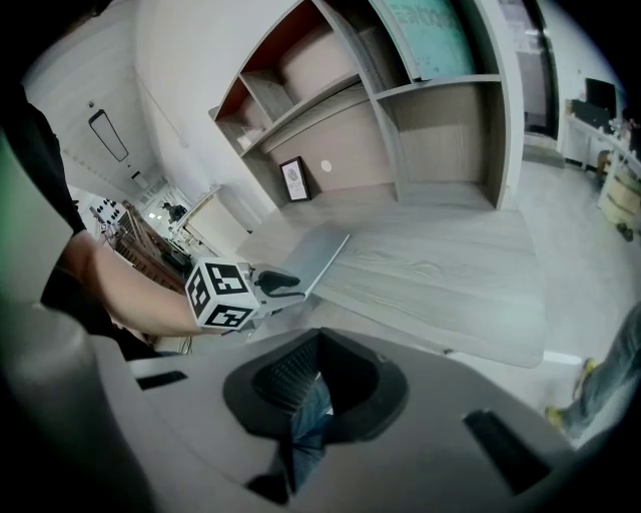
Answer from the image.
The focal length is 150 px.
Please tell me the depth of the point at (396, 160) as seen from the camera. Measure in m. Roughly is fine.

Around 0.31 m.

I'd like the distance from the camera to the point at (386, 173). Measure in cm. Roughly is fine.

About 47 cm.

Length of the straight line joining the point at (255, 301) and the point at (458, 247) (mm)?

Close to 366 mm.

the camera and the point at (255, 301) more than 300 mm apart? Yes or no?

no

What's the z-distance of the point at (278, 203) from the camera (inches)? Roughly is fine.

About 31 in from the camera.

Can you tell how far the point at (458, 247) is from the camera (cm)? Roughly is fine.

About 23 cm from the camera.

